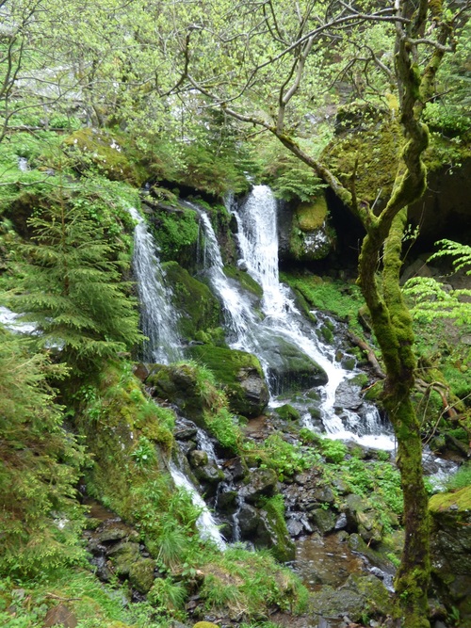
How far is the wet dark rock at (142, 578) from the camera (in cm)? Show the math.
Endpoints: (142, 558), (142, 594)
Physical span ≈ 34.7 cm
Apparent span = 594 - 558 = 36 px
Focal length ≈ 410 px
Distance = focal length * physical span / apparent span = 410 * 34.7 / 36 = 395.2 cm
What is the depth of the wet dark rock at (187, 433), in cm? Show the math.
Endpoints: (175, 438), (197, 430)
Physical span ≈ 38.8 cm
Apparent span = sqrt((197 - 175)^2 + (438 - 430)^2) = 23 px
Distance = focal length * physical span / apparent span = 410 * 38.8 / 23 = 691.7 cm
